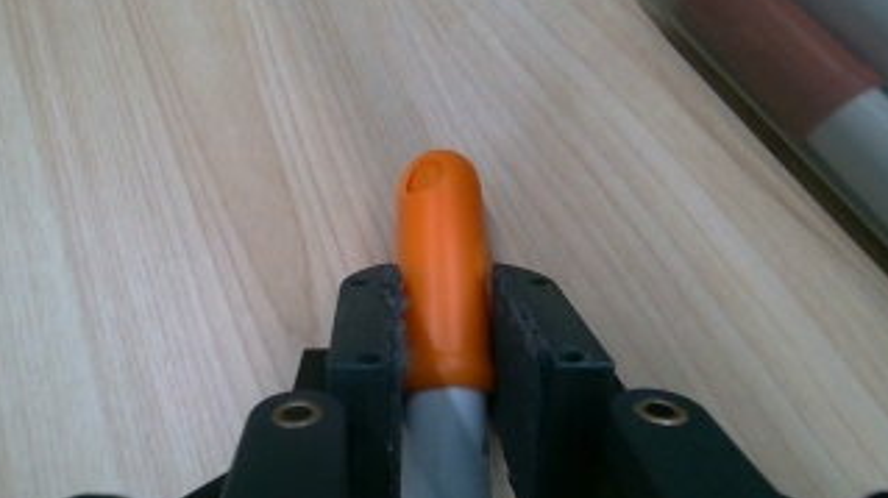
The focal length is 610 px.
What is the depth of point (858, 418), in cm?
10.9
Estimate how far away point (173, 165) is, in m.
0.130
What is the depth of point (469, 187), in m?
0.099
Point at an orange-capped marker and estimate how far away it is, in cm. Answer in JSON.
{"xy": [441, 251], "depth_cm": 9.3}
